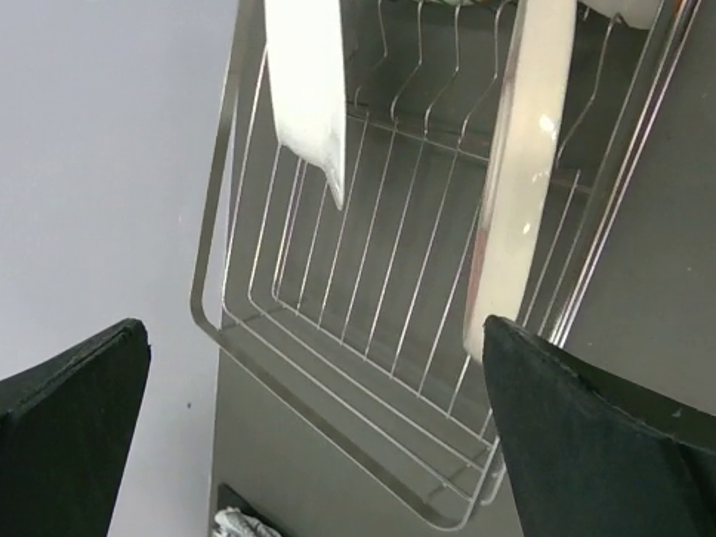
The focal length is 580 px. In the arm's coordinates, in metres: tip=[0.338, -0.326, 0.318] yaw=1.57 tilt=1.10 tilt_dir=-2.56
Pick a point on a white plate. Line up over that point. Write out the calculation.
White plate: pixel (543, 33)
Where the gripper would land: (678, 276)
Error right in the image: about 0.010 m, ignoring height (the point only appears left of the landing spot because of the viewpoint)
Error up in the image: about 0.097 m
Image right, in the arm's axes = (cos(yaw), sin(yaw)) = (cos(1.57), sin(1.57)) = (0.001, 1.000)
Image up, in the arm's axes = (-sin(yaw), cos(yaw)) = (-1.000, 0.001)
Move = error right * image right + error up * image up = 0.010 * (0.001, 1.000) + 0.097 * (-1.000, 0.001) = (-0.097, 0.010) m
New position = tip + move = (0.338, -0.326) + (-0.097, 0.010) = (0.241, -0.316) m
Length of the move = sqrt((-0.097)^2 + 0.010^2) = 0.098 m
Lined up already (within 0.02 m)? 0.098 >= 0.02, so no
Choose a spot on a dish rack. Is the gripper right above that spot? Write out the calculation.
Dish rack: pixel (342, 302)
Where the gripper would land: (678, 276)
Error right in the image: about -0.277 m
Error up in the image: about -0.038 m
Image right, in the arm's axes = (cos(yaw), sin(yaw)) = (cos(1.57), sin(1.57)) = (0.001, 1.000)
Image up, in the arm's axes = (-sin(yaw), cos(yaw)) = (-1.000, 0.001)
Move = error right * image right + error up * image up = -0.277 * (0.001, 1.000) + (-0.038) * (-1.000, 0.001) = (0.038, -0.277) m
New position = tip + move = (0.338, -0.326) + (0.038, -0.277) = (0.376, -0.603) m
Length of the move = sqrt(0.038^2 + (-0.277)^2) = 0.280 m
Lined up (within 0.02 m)? 0.280 >= 0.02, so no
